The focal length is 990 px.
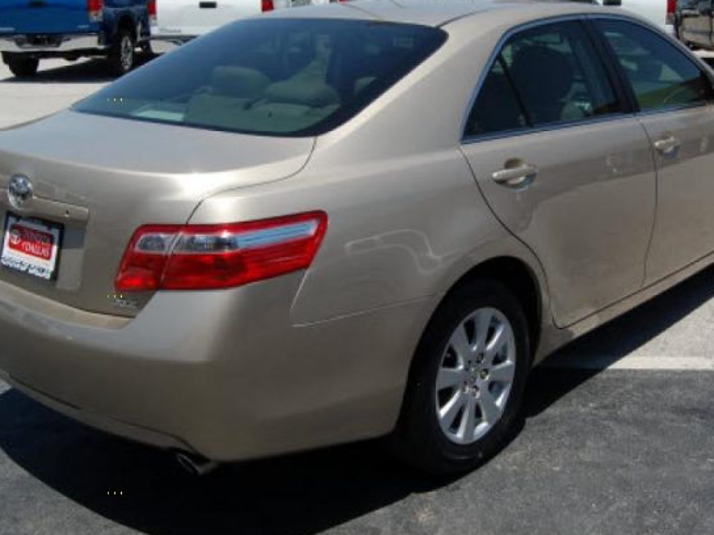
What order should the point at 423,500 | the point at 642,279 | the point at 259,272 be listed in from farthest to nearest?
the point at 642,279 > the point at 423,500 > the point at 259,272

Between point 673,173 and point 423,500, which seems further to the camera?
point 673,173

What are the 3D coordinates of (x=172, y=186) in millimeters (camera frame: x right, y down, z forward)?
(-529, -232, 2850)

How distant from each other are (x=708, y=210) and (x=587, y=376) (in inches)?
44.0

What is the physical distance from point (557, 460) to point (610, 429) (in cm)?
37

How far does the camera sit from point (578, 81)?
4121 millimetres

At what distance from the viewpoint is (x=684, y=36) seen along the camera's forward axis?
19549 millimetres

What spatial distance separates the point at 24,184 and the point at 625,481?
228cm

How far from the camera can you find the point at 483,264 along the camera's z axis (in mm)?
3448

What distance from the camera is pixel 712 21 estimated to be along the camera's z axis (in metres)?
16.8

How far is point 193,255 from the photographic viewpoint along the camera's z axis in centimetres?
279

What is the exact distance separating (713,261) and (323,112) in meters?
2.72

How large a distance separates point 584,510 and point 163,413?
1.45 m

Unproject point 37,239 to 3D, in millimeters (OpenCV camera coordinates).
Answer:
(-1014, -90, 3163)

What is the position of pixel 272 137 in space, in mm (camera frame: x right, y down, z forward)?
(-272, -420, 3180)

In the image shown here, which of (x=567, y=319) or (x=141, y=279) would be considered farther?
(x=567, y=319)

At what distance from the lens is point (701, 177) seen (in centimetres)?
475

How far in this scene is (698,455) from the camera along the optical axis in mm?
3710

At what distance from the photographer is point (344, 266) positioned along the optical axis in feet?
9.65

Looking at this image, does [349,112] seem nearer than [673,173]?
Yes

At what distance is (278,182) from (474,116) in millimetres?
952

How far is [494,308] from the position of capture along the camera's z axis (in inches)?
139

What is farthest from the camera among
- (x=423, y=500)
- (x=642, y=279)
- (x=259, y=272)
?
(x=642, y=279)
